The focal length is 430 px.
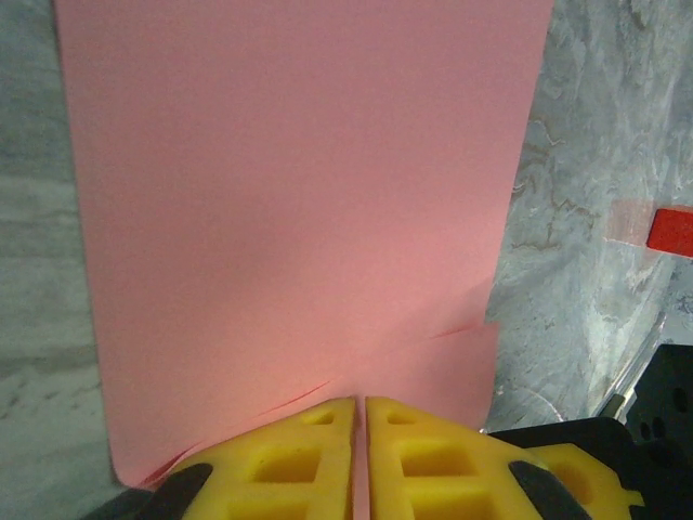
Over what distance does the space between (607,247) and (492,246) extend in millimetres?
141

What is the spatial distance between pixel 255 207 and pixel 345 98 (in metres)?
0.02

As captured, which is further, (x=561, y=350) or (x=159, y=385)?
(x=561, y=350)

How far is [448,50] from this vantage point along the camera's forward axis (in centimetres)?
8.4

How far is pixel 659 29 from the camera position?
181 millimetres

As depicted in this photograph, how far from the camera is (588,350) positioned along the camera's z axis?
26.4 centimetres

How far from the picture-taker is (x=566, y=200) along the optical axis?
15.8 cm

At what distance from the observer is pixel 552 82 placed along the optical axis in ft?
0.40

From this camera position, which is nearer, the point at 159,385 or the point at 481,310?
the point at 159,385

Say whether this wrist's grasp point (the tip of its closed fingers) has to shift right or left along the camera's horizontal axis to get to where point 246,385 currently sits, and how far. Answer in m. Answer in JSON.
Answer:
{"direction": "left", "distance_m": 0.019}

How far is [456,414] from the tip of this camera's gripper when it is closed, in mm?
56

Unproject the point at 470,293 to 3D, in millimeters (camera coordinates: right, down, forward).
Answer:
(34, 9, 121)

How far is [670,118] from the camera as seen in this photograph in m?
0.25

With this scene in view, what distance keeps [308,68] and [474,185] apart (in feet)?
0.19

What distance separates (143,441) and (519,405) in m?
0.17

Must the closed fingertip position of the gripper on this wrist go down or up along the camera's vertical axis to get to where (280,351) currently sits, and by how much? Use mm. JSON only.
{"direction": "up", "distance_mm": 19}

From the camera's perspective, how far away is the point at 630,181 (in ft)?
0.72

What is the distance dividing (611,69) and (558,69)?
0.05 meters

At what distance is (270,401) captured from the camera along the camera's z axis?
76mm

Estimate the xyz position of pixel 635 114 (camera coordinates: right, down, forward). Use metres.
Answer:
(0.128, -0.066, 0.190)

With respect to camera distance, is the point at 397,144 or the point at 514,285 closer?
the point at 397,144

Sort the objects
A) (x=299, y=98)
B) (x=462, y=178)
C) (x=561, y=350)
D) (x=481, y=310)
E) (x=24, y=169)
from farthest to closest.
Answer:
(x=561, y=350)
(x=481, y=310)
(x=462, y=178)
(x=299, y=98)
(x=24, y=169)

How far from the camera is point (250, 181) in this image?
2.39 inches

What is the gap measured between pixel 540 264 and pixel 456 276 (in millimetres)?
63

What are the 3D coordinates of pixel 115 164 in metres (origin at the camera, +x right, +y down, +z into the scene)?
(-0.027, -0.011, 0.048)

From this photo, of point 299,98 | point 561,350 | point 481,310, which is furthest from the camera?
point 561,350

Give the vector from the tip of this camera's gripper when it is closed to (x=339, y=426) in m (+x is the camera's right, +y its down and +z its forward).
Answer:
(-0.004, -0.006, -0.018)
